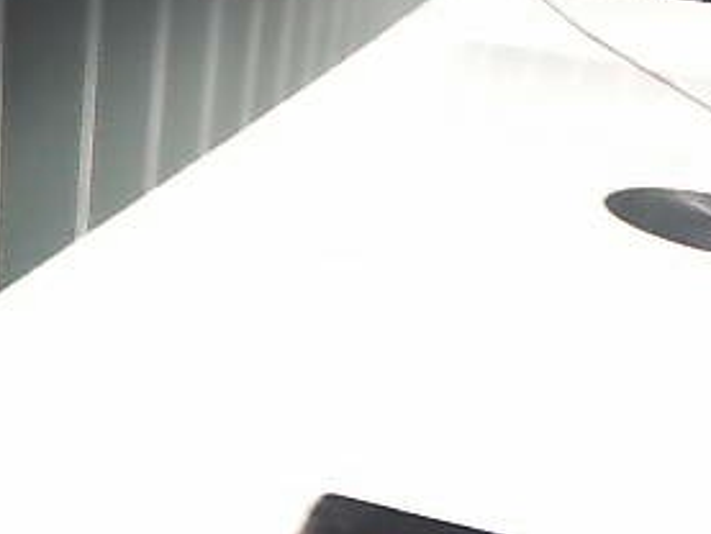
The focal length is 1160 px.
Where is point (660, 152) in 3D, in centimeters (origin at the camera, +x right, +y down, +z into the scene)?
(27.3, -10.1, 106.7)

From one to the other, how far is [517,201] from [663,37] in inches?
40.21

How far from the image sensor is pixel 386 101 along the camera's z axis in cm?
108.6

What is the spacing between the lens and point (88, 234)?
1.555ft

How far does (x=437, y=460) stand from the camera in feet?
1.509

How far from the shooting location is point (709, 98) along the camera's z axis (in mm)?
1372

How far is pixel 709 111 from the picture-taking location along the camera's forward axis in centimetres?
128.4

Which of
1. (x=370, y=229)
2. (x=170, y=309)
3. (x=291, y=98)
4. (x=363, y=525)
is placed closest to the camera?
(x=363, y=525)

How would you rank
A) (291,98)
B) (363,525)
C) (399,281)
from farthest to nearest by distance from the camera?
1. (291,98)
2. (399,281)
3. (363,525)

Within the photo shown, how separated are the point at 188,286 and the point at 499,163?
0.423m

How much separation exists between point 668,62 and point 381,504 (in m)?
1.315

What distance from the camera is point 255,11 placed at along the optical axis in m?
0.655

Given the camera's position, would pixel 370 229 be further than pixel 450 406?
Yes

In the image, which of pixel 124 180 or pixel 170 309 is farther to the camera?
pixel 170 309

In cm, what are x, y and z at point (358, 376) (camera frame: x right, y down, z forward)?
(0.1, 4.9, 52.1)

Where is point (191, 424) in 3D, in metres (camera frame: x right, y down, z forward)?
(-0.065, 0.062, 0.454)

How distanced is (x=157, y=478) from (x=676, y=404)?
25.9 cm

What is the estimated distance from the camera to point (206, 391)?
48.3 cm

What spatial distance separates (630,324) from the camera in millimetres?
640

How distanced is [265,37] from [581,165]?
0.384 meters

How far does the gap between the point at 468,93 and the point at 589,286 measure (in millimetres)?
553

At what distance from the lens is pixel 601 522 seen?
43.6 centimetres

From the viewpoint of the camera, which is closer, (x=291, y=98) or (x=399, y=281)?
(x=399, y=281)
